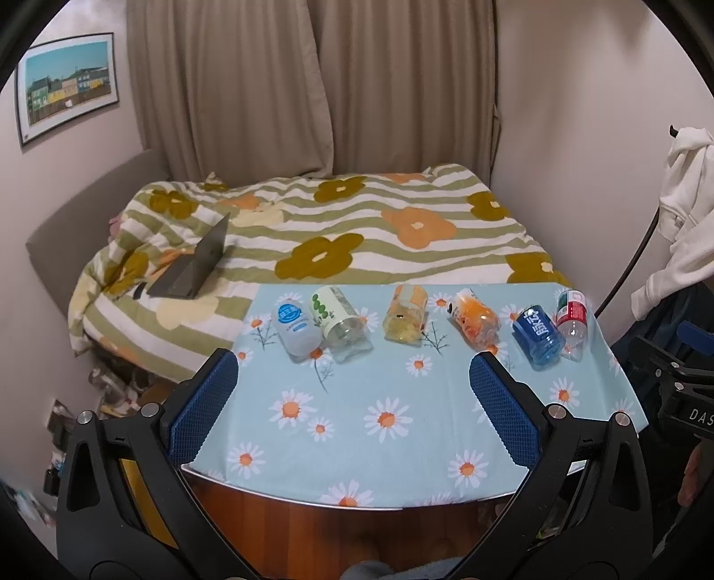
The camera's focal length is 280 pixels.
**If the camera were focused on the open grey laptop, would switching to the blue-labelled cup located at <538, 335> mean focusing farther away?**
No.

**To crop away whatever lies beyond the open grey laptop, on the side opposite the yellow-tinted cup located at <404, 315>, which edge of the image would you trim, left or right?**
Left.

**Suppose a sheet of paper hides the photo's left half. Would most of the open grey laptop be hidden?**
Yes.

**To focus on the open grey laptop instead of the orange-printed cup located at <475, 321>, should a photographer set the lens nearer or farther?**
Farther.

